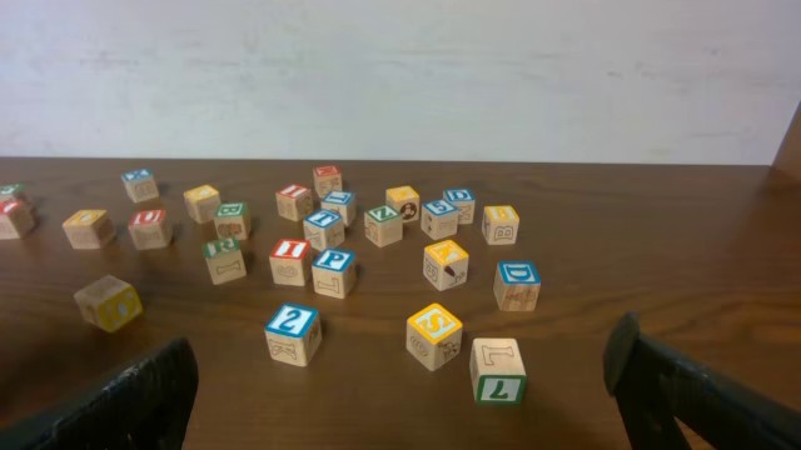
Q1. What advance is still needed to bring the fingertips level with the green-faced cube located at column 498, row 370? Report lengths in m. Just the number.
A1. 0.121

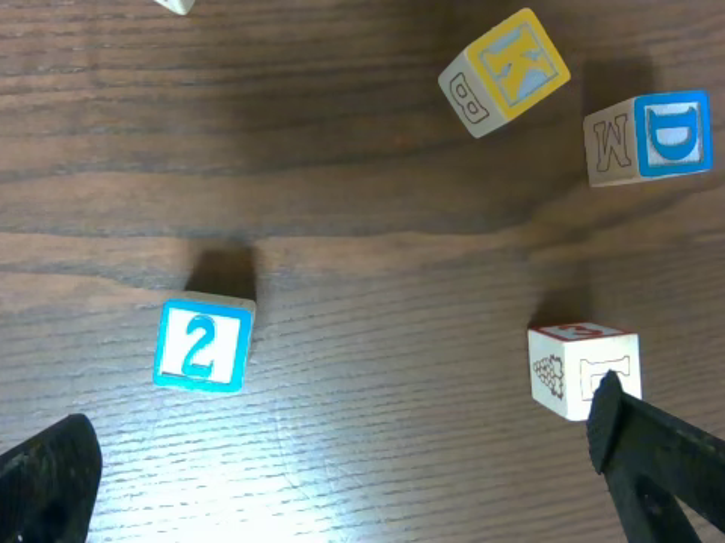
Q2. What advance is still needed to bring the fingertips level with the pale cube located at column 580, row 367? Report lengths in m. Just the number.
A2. 0.077

